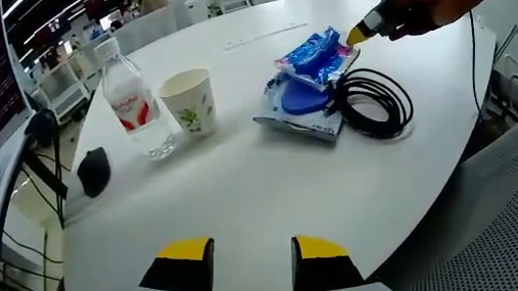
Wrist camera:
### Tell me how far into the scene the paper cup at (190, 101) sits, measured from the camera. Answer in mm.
Roughly 254mm from the viewpoint.

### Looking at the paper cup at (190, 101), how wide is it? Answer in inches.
Probably around 2.4in.

